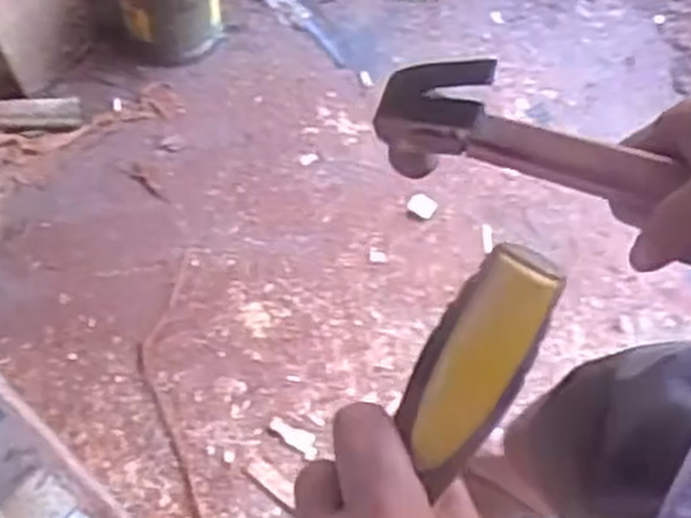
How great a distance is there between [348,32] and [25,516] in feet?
4.340

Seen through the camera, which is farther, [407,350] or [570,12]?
[570,12]

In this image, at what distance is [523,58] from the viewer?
5.400 feet

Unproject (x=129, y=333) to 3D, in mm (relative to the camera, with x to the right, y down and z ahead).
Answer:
(-318, 109, 1338)

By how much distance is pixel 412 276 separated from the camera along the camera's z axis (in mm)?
1402

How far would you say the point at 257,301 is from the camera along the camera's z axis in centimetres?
137.3

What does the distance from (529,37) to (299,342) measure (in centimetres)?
74.0

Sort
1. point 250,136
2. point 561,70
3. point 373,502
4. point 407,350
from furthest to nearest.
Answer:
point 561,70, point 250,136, point 407,350, point 373,502

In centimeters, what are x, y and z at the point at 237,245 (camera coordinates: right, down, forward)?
(-16.7, -2.1, 140.9)

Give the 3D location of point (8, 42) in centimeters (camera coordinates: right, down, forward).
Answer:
(-53.6, -34.5, 142.5)

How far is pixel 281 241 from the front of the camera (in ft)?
4.661

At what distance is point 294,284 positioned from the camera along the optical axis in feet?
4.569

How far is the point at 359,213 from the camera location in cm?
144.6

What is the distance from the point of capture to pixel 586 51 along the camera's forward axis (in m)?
1.675

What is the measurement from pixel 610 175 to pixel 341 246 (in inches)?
39.32

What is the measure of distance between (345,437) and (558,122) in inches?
54.63

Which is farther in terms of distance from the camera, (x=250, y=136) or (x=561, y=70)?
(x=561, y=70)

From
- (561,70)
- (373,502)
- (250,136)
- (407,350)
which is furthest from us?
(561,70)

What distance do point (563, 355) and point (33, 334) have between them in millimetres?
780

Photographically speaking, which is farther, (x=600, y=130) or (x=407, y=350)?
(x=600, y=130)

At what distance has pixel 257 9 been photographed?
64.36 inches

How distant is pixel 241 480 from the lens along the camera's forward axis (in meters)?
1.255

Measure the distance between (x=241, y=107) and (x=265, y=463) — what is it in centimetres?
60.2
